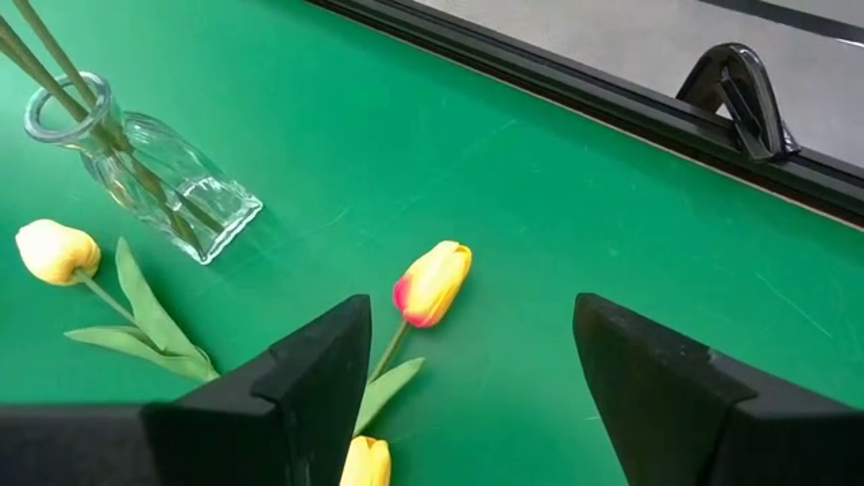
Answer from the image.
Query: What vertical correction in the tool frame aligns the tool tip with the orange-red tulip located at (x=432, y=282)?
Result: 4.6 centimeters down
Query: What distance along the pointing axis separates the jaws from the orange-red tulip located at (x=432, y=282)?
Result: ~10.9 centimeters
